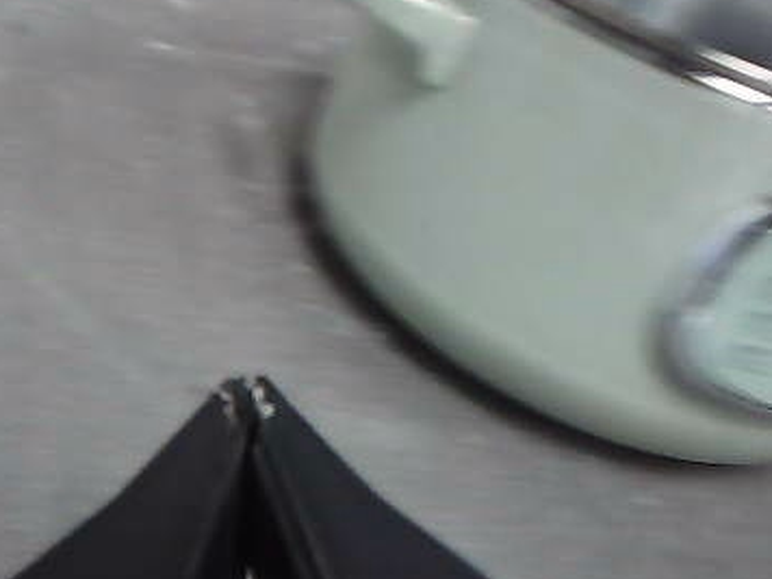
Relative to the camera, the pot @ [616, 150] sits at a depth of 11.1 inches.
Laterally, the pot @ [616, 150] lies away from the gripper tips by 4.2 inches right.
